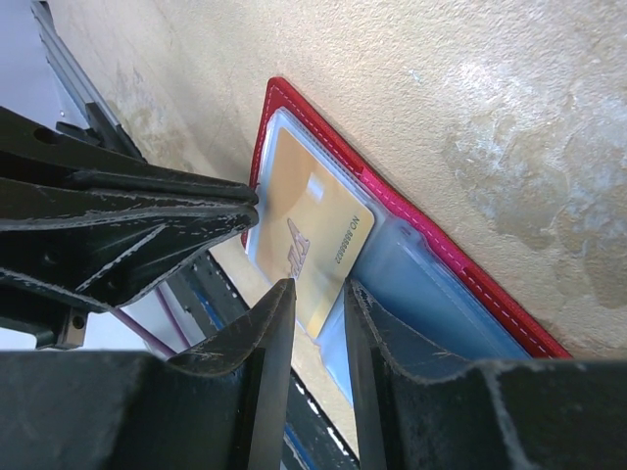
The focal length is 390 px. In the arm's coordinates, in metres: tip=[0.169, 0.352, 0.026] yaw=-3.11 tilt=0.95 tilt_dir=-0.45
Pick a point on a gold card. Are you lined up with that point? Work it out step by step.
Gold card: at (314, 227)
Where the gripper would land if it went straight down: (334, 279)
Error right in the picture ≈ -0.011 m
Error up in the picture ≈ 0.019 m
Picture right, in the arm's axes = (cos(yaw), sin(yaw)) = (cos(-3.11), sin(-3.11)) = (-1.000, -0.032)
Picture up, in the arm's axes = (-sin(yaw), cos(yaw)) = (0.032, -1.000)
Move = error right × picture right + error up × picture up = -0.011 × (-1.000, -0.032) + 0.019 × (0.032, -1.000) = (0.012, -0.019) m
Target = tip + move = (0.169, 0.352) + (0.012, -0.019) = (0.181, 0.333) m
Length of the move = √(0.012² + (-0.019)²) = 0.022 m
Lined up (within 0.02 m)? 0.022 ≥ 0.02, so no
